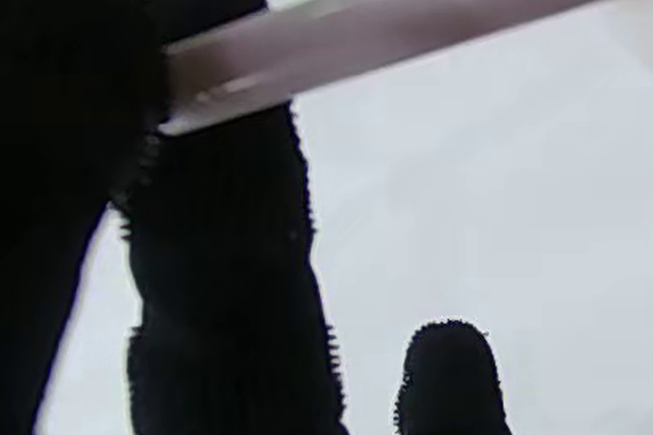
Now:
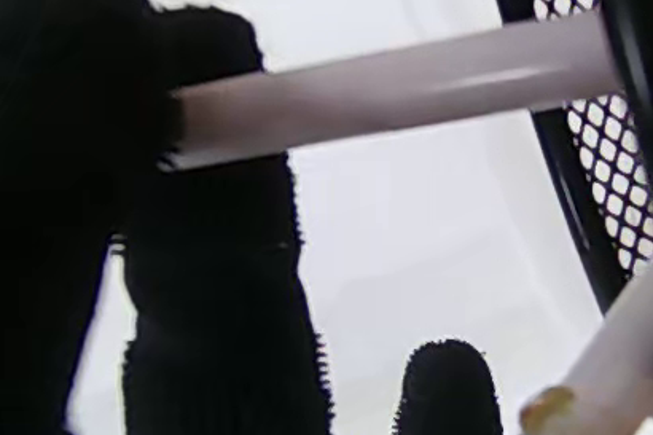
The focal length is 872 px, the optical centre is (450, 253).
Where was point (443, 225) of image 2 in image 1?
out of view
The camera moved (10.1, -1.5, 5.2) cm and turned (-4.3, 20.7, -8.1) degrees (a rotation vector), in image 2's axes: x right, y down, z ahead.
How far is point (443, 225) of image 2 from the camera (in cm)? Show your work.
Same point in image 1: out of view, so can't triangulate
Depth ≈ 44.7 cm
